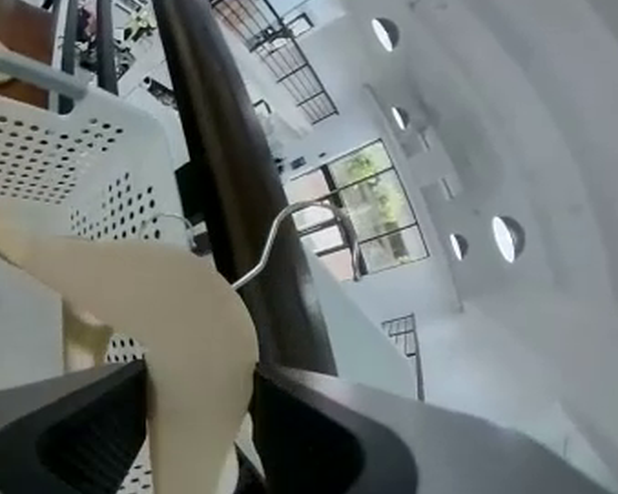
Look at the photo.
Operator: How much distance separates the camera from the metal hook in mm? Answer not visible if you can't see it.
Robot: 247 mm
Operator: Can you tell how far pixel (381,31) is from the camera in mm?
Robot: 3418 mm
Operator: Less than 100 mm from the camera: is that where pixel (261,307) is?
Robot: nope
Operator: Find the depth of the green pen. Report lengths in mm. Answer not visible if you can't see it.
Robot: not visible
